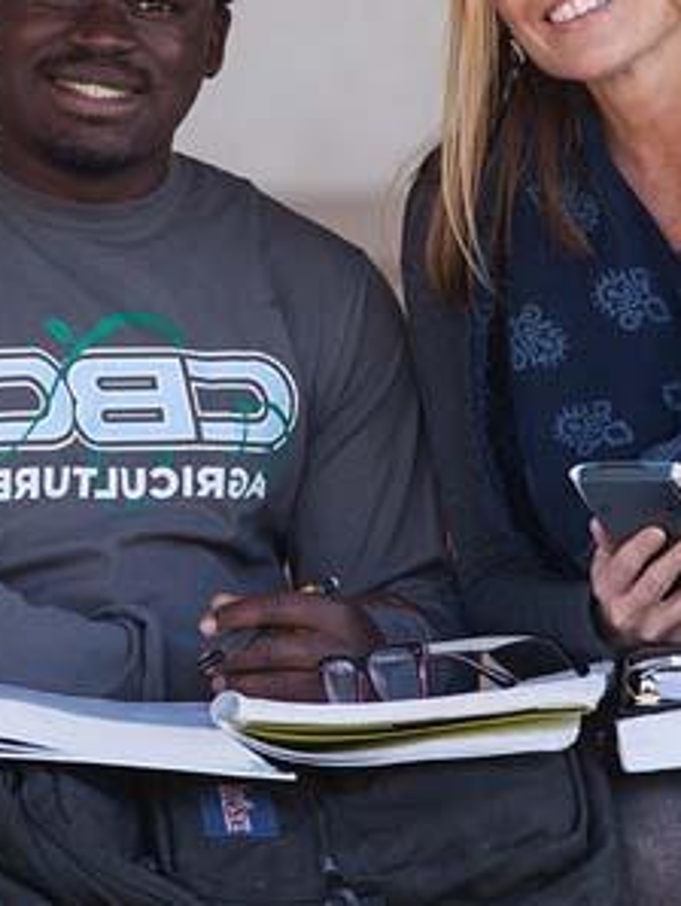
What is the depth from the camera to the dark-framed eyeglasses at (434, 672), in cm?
457.0
